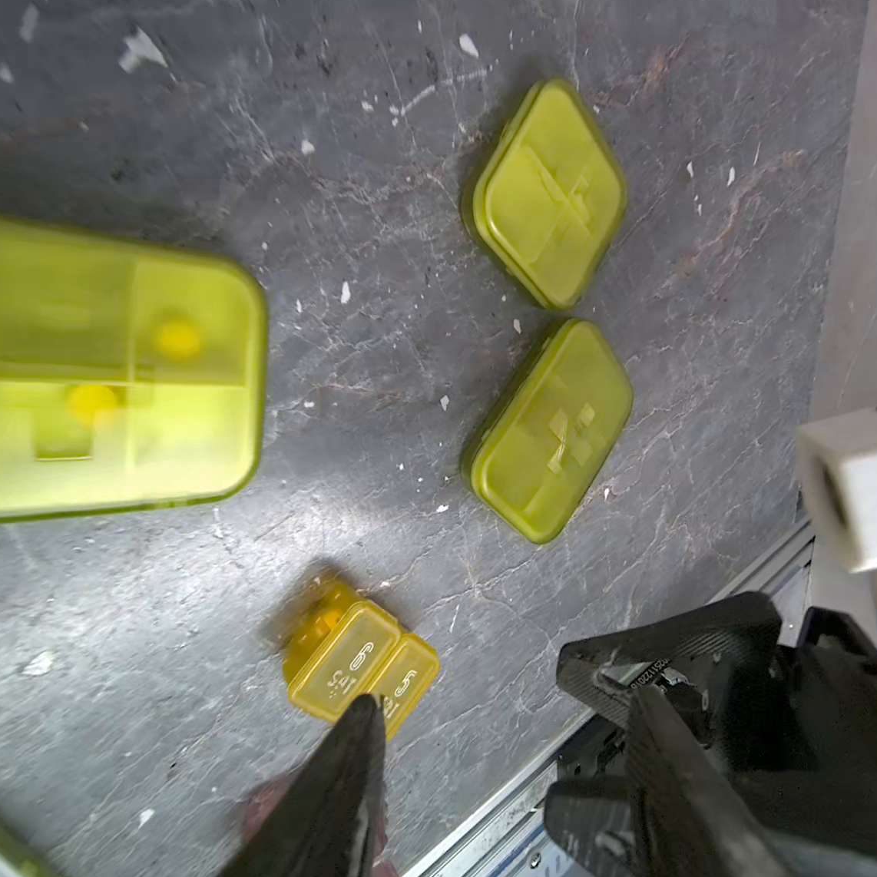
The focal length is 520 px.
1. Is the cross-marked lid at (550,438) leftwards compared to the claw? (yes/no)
No.
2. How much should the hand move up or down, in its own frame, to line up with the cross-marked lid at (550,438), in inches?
0.9 in down.
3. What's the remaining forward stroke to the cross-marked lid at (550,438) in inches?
About 6.1 in.
